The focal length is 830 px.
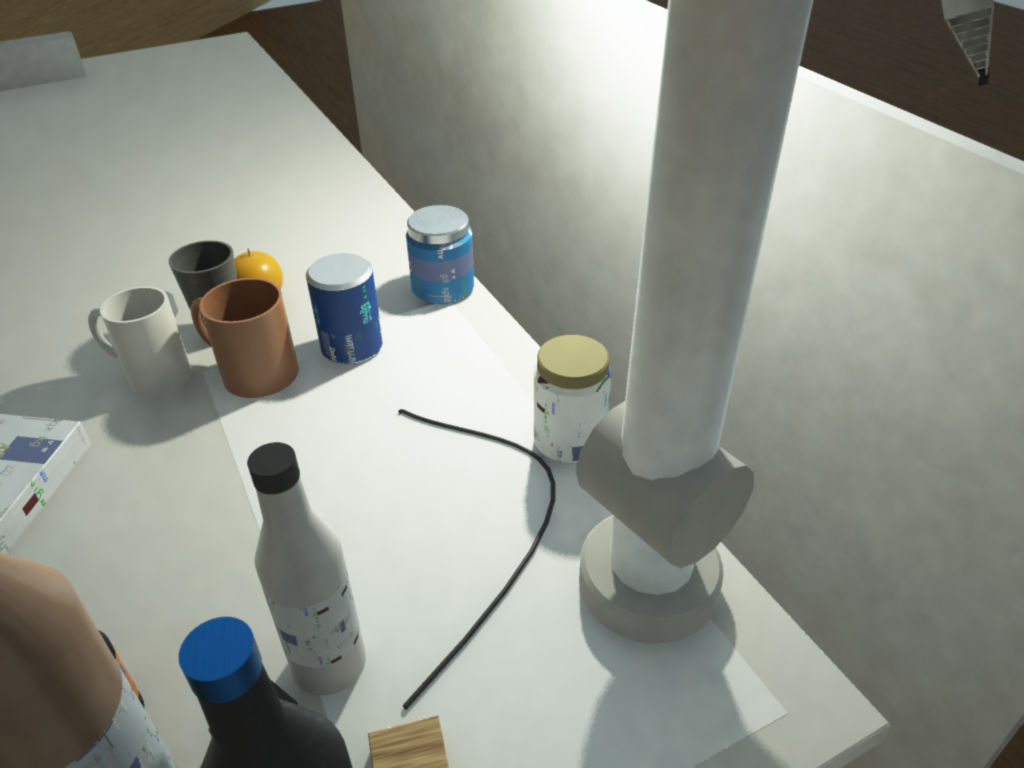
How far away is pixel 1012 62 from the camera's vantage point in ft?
12.615

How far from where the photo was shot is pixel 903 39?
13.505 feet

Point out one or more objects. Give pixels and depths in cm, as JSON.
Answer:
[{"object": "bottle", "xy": [304, 577], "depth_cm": 56.0}, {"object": "jar", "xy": [569, 394], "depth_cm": 77.5}]

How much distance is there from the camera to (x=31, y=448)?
0.820 meters

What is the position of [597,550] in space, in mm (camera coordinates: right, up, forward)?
(73, -142, 709)

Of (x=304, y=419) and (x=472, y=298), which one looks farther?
(x=472, y=298)

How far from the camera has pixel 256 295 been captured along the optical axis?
93.6cm

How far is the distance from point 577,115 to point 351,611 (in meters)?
0.836

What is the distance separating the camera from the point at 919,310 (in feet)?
2.535

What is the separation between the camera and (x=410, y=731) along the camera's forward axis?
60.0 centimetres

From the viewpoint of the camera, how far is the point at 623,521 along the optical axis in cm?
62.8

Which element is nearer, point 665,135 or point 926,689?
point 665,135

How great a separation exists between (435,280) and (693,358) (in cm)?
56.4

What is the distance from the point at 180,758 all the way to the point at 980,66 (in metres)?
0.831

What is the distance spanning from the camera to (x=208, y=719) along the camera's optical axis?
35.5 centimetres

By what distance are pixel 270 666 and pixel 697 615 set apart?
0.346 m

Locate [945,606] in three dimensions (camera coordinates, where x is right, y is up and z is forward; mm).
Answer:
(450, -231, 861)
